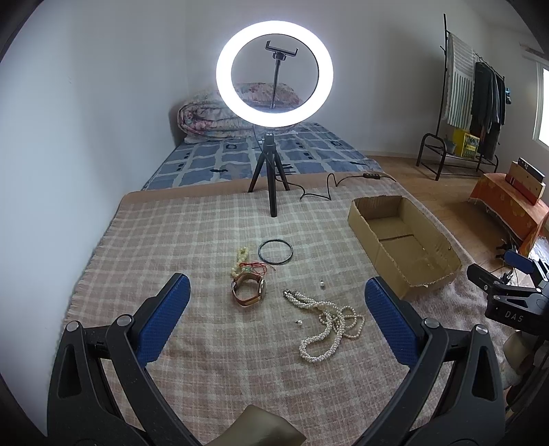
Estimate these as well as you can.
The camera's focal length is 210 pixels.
<question>Could you check which is nearer to the camera, the point at (x=182, y=249) or the point at (x=321, y=324)? Return JSON.</question>
<answer>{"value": "point at (x=321, y=324)"}</answer>
<question>Ranking the point at (x=334, y=342) and the point at (x=445, y=198) by distance from the camera, which comes out farther? Return JSON.</question>
<answer>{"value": "point at (x=445, y=198)"}</answer>
<question>Would you say the point at (x=249, y=112) sits under 300mm away from the camera? Return JSON.</question>
<answer>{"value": false}</answer>
<question>How far apart are the point at (x=321, y=324) and the point at (x=426, y=296) in real space, point to point? I need it in millimetres. Return JSON.</question>
<answer>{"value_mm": 219}</answer>
<question>What's the distance from my viewpoint to the point at (x=426, y=296)? I need it in millimetres. Return JSON.</question>
<answer>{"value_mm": 307}</answer>
<question>Depth to the point at (x=423, y=271), please. I need it in millimetres. Return JSON.</question>
<answer>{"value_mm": 346}</answer>
